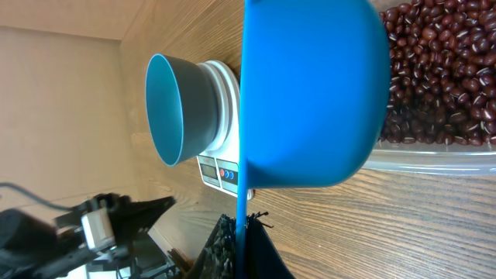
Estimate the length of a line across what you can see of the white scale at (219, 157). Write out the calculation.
Real span ~ 21.9 cm
Opposite edges: (218, 189), (219, 61)
Apparent span = sqrt((219 - 218)**2 + (189 - 61)**2) = 128 px
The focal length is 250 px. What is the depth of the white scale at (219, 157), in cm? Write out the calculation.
Distance = focal length * real span / apparent span = 250 * 21.9 / 128 = 42.8 cm
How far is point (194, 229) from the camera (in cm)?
60.8
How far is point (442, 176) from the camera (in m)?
0.187
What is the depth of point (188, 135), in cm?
32.2
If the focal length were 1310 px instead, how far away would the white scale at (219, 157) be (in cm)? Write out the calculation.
Distance = focal length * real span / apparent span = 1310 * 21.9 / 128 = 224.1 cm
